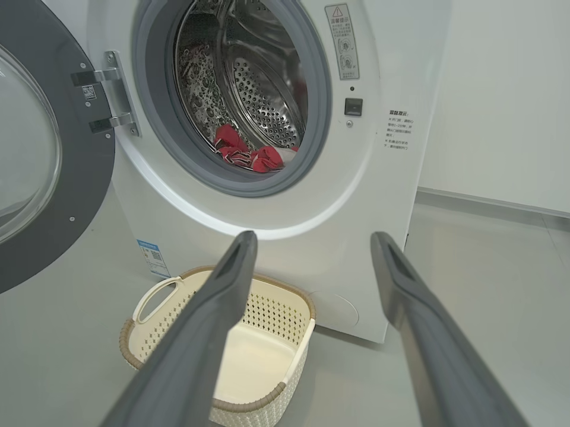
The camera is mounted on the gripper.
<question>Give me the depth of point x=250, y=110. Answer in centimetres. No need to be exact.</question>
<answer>74</answer>
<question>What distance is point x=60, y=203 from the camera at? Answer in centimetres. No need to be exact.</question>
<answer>44</answer>
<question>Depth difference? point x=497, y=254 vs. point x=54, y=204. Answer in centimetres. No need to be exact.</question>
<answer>35</answer>
